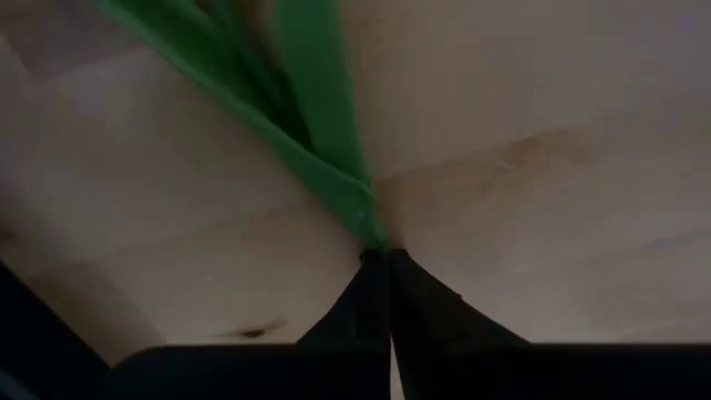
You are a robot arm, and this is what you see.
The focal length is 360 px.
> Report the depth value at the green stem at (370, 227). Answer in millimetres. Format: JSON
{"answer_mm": 106}
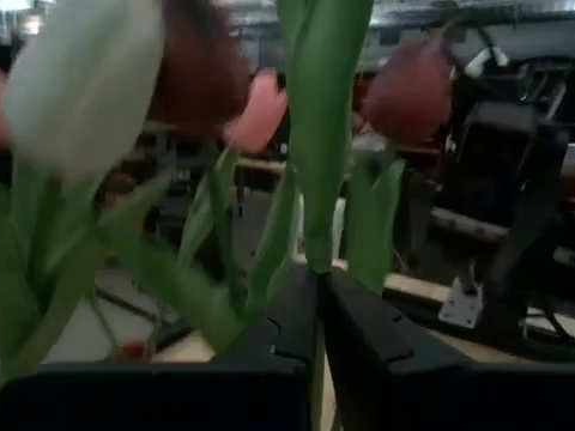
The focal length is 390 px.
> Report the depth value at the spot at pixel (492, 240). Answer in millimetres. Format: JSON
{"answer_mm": 279}
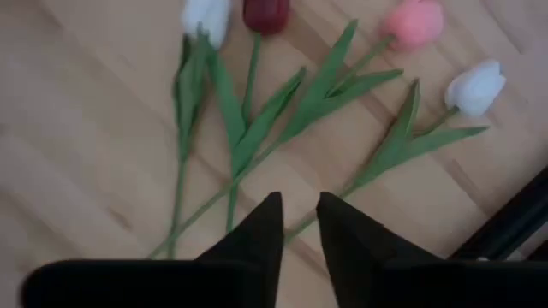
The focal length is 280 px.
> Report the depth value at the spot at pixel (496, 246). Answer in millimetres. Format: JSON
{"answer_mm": 228}
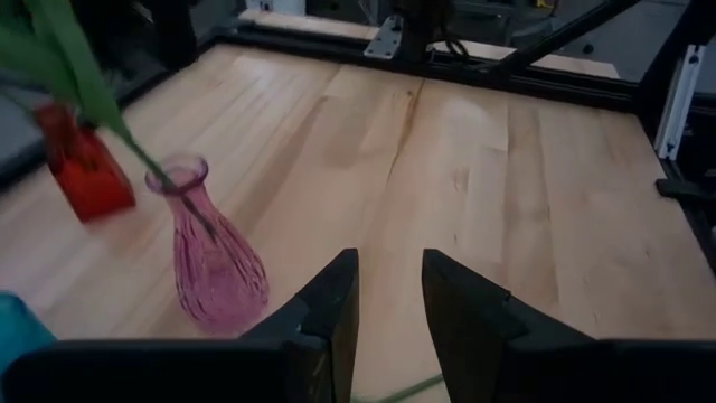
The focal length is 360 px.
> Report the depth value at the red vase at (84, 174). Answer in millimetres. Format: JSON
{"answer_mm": 336}
